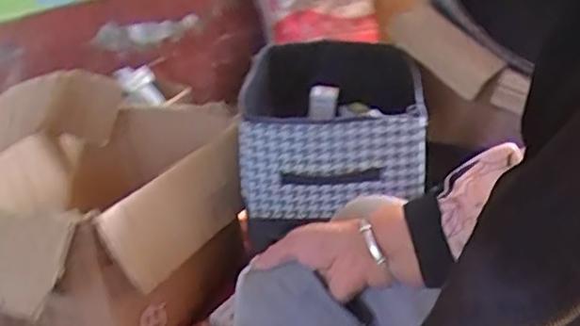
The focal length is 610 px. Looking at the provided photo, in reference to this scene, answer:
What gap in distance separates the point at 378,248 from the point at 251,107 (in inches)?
25.42

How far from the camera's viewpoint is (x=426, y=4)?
1152 mm

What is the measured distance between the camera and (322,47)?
130.4cm

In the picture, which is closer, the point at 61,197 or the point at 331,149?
the point at 331,149

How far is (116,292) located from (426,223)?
24.07 inches

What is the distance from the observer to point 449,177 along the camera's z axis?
51.5 centimetres

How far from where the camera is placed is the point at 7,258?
894 millimetres

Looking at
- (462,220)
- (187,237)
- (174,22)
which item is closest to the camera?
(462,220)

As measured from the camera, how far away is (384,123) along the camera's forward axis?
90.6 centimetres

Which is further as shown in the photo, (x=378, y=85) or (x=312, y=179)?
(x=378, y=85)

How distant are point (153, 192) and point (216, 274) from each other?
10.34 inches

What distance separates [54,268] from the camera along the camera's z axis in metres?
0.89

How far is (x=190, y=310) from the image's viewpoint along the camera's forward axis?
1144mm

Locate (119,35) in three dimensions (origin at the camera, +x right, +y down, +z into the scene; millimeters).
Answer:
(-505, -377, 1800)

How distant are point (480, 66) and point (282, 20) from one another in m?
1.16

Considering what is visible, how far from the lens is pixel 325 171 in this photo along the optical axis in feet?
3.10

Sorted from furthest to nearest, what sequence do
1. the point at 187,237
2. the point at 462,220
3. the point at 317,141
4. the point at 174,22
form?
the point at 174,22 > the point at 187,237 > the point at 317,141 > the point at 462,220

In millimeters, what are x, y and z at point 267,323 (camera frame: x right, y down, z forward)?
(-20, 148, 561)

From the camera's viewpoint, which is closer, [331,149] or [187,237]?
[331,149]

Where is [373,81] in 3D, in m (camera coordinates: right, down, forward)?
(0.179, -0.175, 1.305)

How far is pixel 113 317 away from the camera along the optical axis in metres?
0.99

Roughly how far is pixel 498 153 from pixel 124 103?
1.20 metres

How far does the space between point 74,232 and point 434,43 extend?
70.5cm
